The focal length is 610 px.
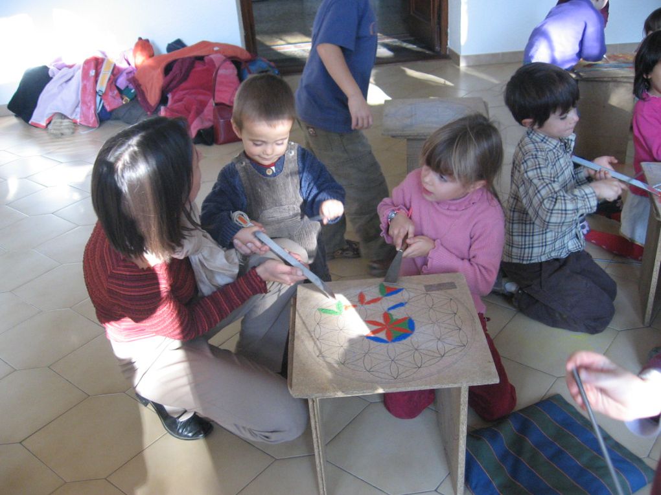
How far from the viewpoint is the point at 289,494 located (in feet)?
4.45

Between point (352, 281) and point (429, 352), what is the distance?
0.30 metres

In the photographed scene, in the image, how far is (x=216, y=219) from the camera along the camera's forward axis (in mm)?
1476

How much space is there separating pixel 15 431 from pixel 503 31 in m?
3.83

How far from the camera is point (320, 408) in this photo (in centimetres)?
155

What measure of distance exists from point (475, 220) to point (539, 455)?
0.56 m

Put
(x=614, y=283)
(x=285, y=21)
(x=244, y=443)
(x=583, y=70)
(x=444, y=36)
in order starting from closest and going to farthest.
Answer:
1. (x=244, y=443)
2. (x=614, y=283)
3. (x=583, y=70)
4. (x=444, y=36)
5. (x=285, y=21)

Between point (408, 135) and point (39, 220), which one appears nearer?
point (408, 135)

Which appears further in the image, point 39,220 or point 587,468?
point 39,220

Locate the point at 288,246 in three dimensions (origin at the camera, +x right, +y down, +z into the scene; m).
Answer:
(-0.10, 0.00, 1.48)

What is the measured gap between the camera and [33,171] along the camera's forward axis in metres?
3.23

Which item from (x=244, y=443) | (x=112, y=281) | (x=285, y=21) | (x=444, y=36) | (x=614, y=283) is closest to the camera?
(x=112, y=281)

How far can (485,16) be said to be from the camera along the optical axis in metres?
4.14

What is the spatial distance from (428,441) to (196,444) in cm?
57

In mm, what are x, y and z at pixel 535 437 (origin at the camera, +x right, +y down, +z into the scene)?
(480, 445, 1422)

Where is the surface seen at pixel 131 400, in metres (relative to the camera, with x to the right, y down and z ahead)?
(-0.54, 0.42, 1.66)

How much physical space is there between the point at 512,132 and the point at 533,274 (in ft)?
4.93

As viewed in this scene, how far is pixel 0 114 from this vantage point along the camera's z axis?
4.09m

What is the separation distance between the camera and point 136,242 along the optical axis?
1.15m

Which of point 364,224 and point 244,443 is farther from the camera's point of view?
point 364,224

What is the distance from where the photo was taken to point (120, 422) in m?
1.59

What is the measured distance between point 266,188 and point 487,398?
2.47 feet

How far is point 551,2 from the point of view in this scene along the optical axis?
404 cm
